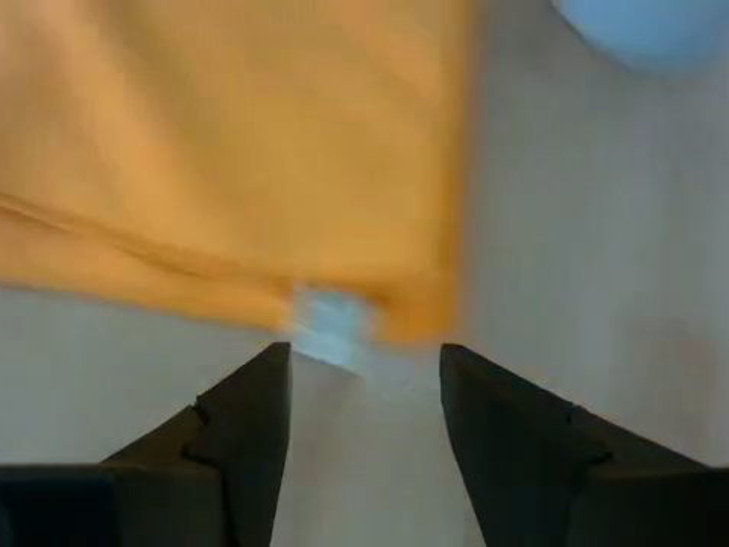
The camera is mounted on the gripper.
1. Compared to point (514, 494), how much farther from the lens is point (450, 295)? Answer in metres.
0.09 m
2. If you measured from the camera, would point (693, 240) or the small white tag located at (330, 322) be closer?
the small white tag located at (330, 322)
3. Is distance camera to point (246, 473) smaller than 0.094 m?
yes
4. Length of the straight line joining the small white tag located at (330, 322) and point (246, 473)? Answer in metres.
0.09 m
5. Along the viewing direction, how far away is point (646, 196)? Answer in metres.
0.19 m
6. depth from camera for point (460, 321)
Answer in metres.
0.17 m
